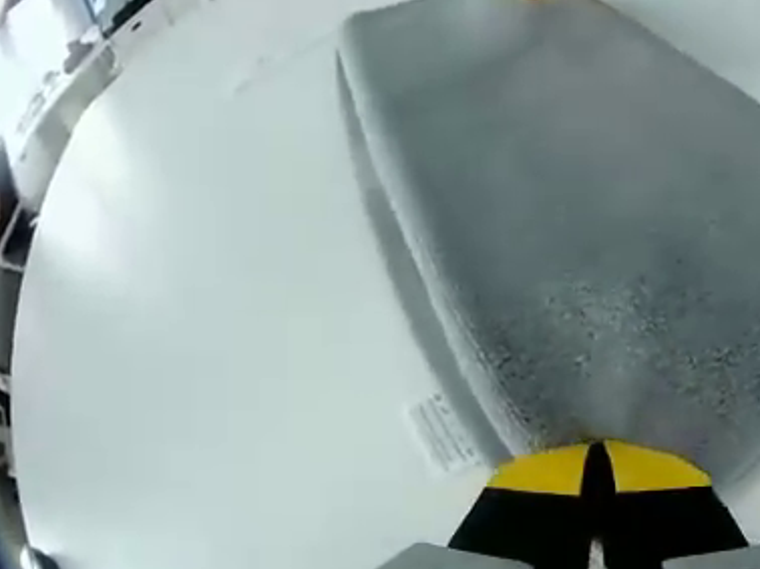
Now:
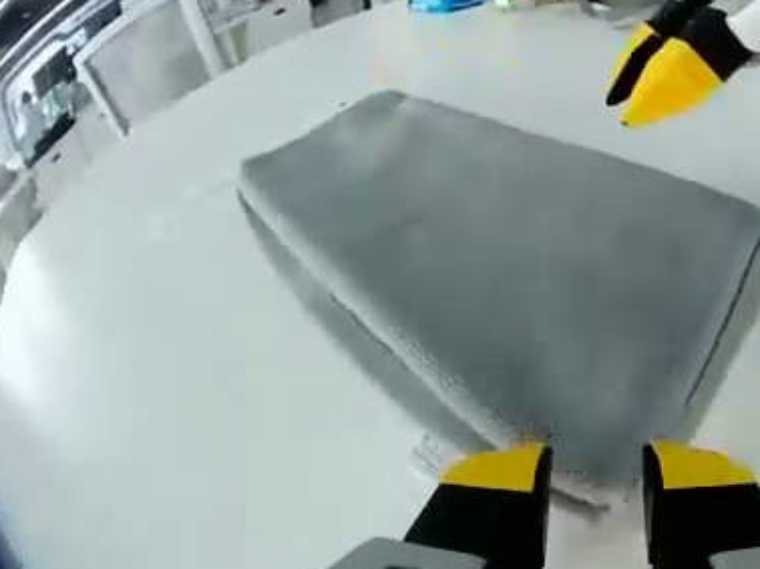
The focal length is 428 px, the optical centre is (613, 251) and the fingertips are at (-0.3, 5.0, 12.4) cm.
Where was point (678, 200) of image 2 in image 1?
out of view
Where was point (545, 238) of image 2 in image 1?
[650, 183]
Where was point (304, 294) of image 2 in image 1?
[366, 182]
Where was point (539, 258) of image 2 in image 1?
[637, 205]
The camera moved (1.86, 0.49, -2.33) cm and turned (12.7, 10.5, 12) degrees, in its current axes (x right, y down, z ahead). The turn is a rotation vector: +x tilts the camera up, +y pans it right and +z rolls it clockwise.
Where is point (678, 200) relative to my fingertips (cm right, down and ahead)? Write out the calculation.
Same point in image 1: out of view, so can't triangulate
Estimated depth ~ 24.5 cm
Right of the camera = (x - centre x) * depth / focal length = (678 - 613) * 24.5 / 428 = 3.7 cm
Down from the camera = (y - centre y) * depth / focal length = (200 - 251) * 24.5 / 428 = -2.9 cm
Offset = (right, down, depth) - fingertips = (3.7, -2.9, 24.5) - (-0.3, 5.0, 12.4) = (4.0, -7.9, 12.1) cm
Between the fingers? no
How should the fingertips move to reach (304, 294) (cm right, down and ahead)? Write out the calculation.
Same point in image 1: (366, 182)
Lens distortion: too large to triangulate
Estimated depth ~ 17.8 cm
Right of the camera ~ -16.0 cm
Down from the camera ~ 2.2 cm
Offset = (right, down, depth) - fingertips = (-16.0, 2.2, 17.8) - (-0.3, 5.0, 12.4) = (-15.7, -2.8, 5.4) cm
Between the fingers? no
